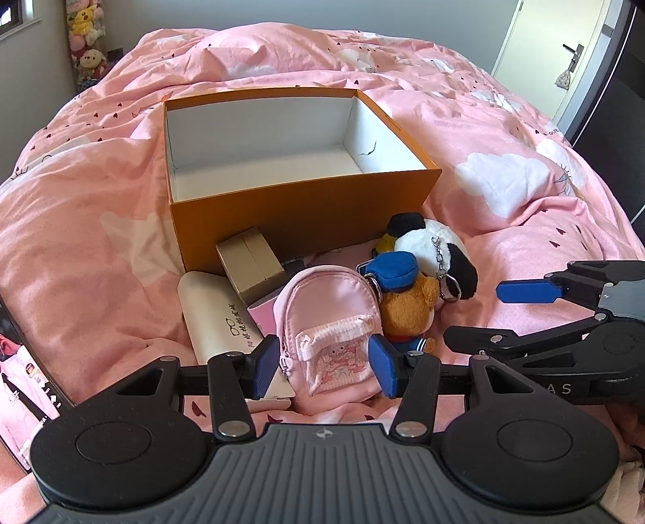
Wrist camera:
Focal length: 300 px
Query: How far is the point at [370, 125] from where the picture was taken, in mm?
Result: 416 mm
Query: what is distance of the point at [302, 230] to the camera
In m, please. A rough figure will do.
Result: 0.31 m
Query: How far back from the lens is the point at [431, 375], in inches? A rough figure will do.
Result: 3 in
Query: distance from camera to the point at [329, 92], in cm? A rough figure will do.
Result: 40 cm
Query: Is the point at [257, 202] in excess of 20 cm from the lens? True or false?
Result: true
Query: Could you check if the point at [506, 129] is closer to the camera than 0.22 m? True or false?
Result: false
